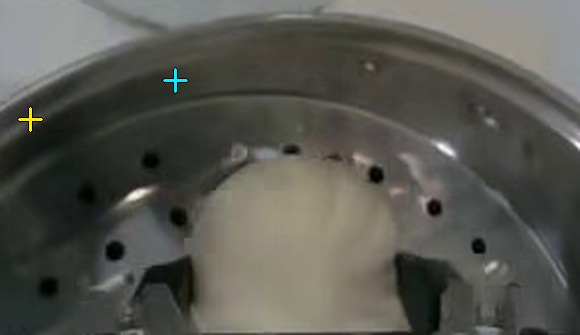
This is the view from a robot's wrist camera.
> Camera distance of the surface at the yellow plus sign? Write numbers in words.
Twenty centimetres
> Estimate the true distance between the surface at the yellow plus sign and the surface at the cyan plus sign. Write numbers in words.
Five centimetres
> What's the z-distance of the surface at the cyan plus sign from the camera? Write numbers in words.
Twenty-two centimetres
